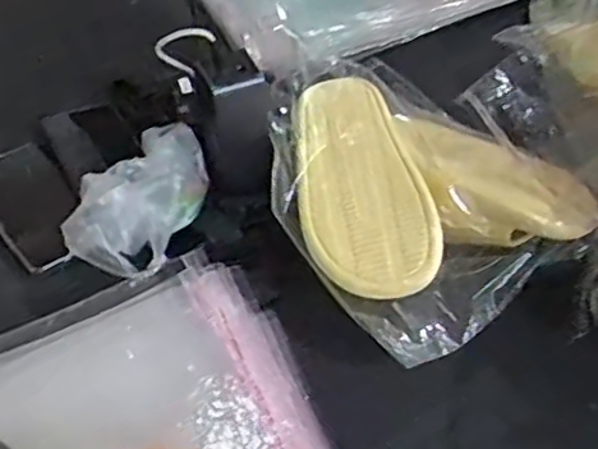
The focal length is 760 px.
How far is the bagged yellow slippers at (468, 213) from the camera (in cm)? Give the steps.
Opposite edges: (296, 71), (503, 311)
Real size ≈ 27.1 cm
Apparent size = √((503 - 296)² + (311 - 71)²) = 317 px
Distance from the camera = focal length × real size / apparent size = 760 × 27.1 / 317 = 65.0 cm
